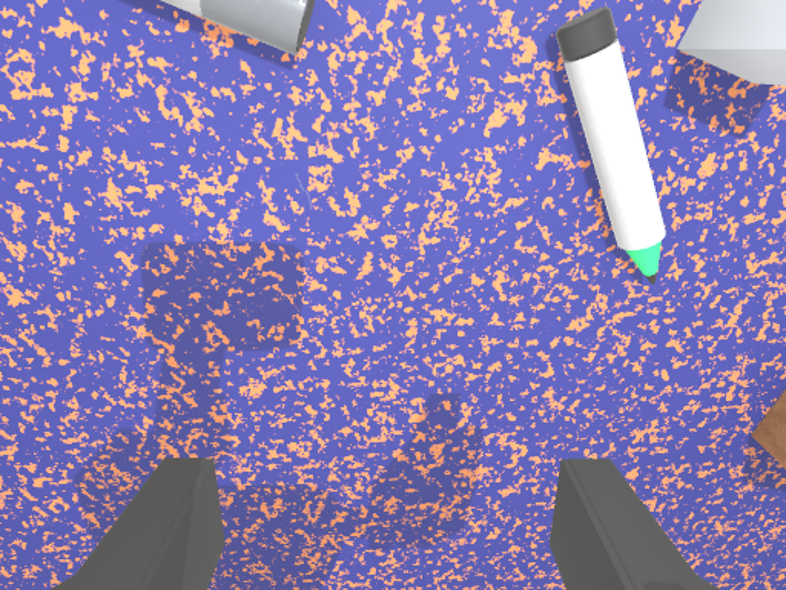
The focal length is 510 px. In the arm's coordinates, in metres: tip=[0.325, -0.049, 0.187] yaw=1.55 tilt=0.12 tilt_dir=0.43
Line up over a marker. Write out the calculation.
Marker: at (613, 134)
Spot straight below the gripper: (375, 303)
Gap right in the picture ≈ 0.074 m
Gap up in the picture ≈ 0.065 m
Picture right, in the arm's axes = (cos(yaw), sin(yaw)) = (cos(1.55), sin(1.55)) = (0.021, 1.000)
Picture up, in the arm's axes = (-sin(yaw), cos(yaw)) = (-1.000, 0.021)
Move = gap right × picture right + gap up × picture up = 0.074 × (0.021, 1.000) + 0.065 × (-1.000, 0.021) = (-0.063, 0.075) m
Goal = tip + move = (0.325, -0.049) + (-0.063, 0.075) = (0.262, 0.026) m
Distance to move = √((-0.063)² + 0.075²) = 0.098 m
Lined up before moving (within 0.02 m)? 0.098 ≥ 0.02, so no
